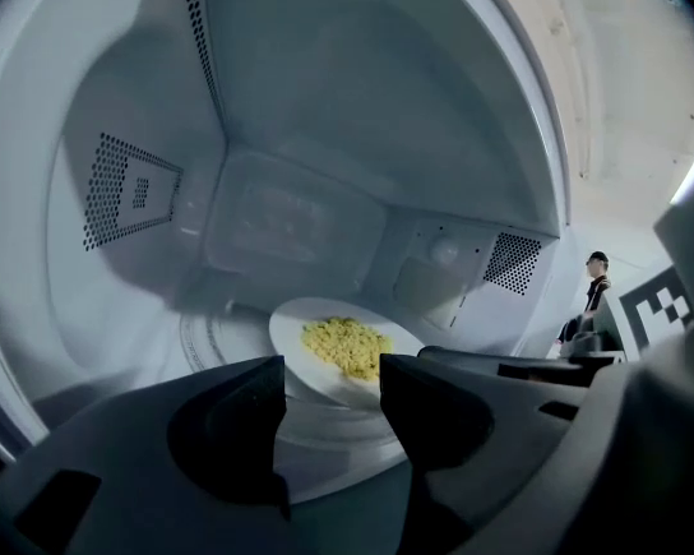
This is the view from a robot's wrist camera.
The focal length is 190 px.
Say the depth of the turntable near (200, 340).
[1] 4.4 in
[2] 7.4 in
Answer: 1
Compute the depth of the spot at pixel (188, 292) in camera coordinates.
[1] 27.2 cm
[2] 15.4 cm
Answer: 2
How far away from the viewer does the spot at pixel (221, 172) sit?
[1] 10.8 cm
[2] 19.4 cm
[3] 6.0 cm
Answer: 2
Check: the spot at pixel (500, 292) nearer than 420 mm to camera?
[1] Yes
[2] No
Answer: 1
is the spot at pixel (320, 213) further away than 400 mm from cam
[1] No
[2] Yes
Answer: 1
